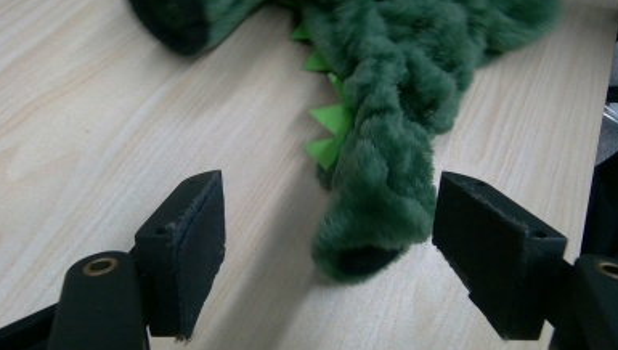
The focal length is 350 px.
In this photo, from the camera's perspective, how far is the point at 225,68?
18.2 centimetres

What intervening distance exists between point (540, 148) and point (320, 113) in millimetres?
138

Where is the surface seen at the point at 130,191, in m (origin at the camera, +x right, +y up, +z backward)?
(-0.078, -0.007, -0.149)

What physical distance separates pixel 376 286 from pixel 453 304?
3.8cm

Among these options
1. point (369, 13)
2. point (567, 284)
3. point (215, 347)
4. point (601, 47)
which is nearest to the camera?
point (567, 284)

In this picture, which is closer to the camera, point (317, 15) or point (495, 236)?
point (495, 236)

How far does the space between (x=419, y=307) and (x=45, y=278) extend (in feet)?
0.51

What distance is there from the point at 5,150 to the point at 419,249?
7.47 inches

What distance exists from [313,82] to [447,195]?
0.384 ft

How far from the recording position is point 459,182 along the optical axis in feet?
0.30

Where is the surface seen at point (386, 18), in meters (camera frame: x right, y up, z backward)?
(0.040, 0.081, -0.181)

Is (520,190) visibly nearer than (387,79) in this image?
No

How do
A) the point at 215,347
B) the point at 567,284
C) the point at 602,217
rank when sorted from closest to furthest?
the point at 567,284, the point at 215,347, the point at 602,217

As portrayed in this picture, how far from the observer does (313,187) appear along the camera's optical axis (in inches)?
6.63

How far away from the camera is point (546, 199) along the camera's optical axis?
0.644 feet

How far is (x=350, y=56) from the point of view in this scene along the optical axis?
17.8 centimetres

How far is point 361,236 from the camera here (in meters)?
0.12

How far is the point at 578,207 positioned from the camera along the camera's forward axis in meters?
0.20

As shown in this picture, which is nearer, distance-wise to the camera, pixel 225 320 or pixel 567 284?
pixel 567 284

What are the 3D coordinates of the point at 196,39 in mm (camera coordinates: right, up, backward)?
(-52, 63, -160)

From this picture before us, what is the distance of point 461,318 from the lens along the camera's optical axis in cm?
16.0

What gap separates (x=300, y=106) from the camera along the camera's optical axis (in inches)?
7.22

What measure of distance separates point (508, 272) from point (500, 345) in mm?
114
